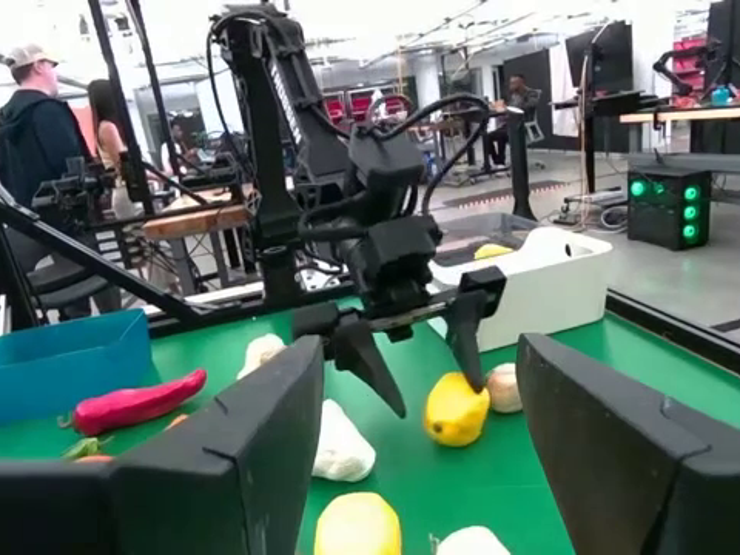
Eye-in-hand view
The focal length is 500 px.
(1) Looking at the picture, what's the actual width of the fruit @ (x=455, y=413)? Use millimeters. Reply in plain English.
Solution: roughly 46 mm
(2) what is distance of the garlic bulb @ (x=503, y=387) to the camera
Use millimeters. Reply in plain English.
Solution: It's about 414 mm away.
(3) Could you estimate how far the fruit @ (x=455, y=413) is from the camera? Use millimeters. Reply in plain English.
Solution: Roughly 380 mm.
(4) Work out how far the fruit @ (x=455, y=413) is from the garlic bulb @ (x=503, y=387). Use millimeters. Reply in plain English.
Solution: Roughly 58 mm in a straight line.
